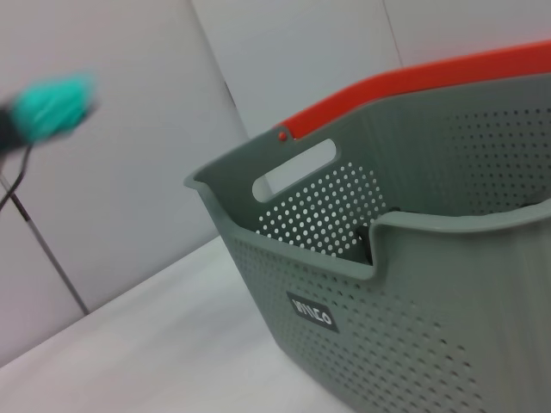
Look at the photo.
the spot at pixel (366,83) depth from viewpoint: 56.0cm
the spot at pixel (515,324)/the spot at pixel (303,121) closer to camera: the spot at pixel (515,324)
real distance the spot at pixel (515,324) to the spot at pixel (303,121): 36.6cm
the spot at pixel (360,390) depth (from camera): 36.5cm
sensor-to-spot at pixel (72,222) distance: 80.9cm
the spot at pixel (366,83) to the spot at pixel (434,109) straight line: 8.2cm
